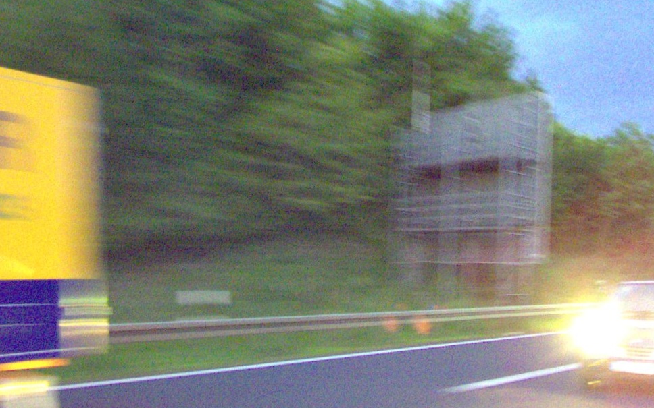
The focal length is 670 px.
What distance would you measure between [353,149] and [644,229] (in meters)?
34.7

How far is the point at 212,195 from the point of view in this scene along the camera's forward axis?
18.8 meters

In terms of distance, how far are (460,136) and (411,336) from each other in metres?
10.8

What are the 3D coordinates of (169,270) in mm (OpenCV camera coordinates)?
(-4227, 1712, 17732)

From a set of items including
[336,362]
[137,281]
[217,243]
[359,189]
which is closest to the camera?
[336,362]

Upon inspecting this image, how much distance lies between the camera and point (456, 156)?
25384 millimetres

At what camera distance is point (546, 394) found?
9112 mm

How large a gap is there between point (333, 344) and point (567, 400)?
695 cm

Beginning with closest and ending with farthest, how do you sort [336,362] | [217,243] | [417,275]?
[336,362], [217,243], [417,275]

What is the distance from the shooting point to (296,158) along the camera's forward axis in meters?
24.4

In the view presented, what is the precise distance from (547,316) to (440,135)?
7.62 meters

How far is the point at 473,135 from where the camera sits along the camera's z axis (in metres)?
26.8

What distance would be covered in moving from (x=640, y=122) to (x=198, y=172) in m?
33.1

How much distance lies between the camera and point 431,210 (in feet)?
90.8

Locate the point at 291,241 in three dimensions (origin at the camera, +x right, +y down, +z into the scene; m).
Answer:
(-1.29, 1.28, 23.98)

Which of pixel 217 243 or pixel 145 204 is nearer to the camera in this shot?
pixel 145 204

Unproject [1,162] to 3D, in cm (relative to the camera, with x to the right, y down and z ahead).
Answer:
(-238, -31, 465)

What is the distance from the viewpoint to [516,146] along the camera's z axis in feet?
84.2

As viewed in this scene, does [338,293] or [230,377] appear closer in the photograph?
[230,377]

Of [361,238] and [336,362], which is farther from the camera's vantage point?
[361,238]

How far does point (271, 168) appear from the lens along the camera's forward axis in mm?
24382

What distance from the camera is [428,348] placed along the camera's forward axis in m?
14.9

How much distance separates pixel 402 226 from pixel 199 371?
21486 mm
